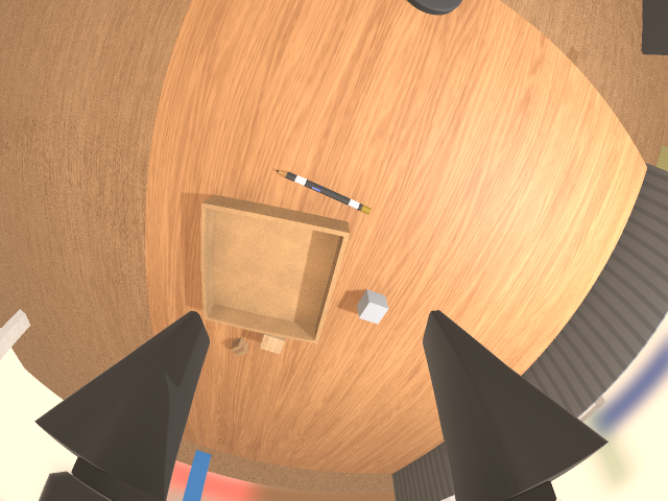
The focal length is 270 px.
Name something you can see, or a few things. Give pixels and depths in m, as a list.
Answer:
- pencil (325, 191): 0.368 m
- tray (268, 266): 0.430 m
- cube (372, 307): 0.427 m

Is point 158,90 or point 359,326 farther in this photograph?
point 158,90

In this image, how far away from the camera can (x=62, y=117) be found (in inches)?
29.17

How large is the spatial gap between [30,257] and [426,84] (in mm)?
2628

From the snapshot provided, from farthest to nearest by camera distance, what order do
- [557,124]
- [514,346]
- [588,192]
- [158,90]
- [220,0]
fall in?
1. [158,90]
2. [514,346]
3. [588,192]
4. [557,124]
5. [220,0]

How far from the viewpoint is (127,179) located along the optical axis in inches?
36.71

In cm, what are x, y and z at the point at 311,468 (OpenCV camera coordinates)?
(-9.9, 96.4, 91.2)

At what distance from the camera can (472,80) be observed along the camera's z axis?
0.298 metres

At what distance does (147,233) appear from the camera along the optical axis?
402mm

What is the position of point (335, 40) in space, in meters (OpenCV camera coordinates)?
(0.002, -0.278, 0.279)

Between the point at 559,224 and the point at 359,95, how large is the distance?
45.3 centimetres

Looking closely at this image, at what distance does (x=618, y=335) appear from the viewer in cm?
35.6

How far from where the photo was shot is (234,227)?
0.397 m

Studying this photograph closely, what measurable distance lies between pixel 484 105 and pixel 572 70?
234 mm

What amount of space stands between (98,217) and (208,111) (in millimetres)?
1251

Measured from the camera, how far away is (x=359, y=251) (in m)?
0.422

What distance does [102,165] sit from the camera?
0.890 m

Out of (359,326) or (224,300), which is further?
(359,326)
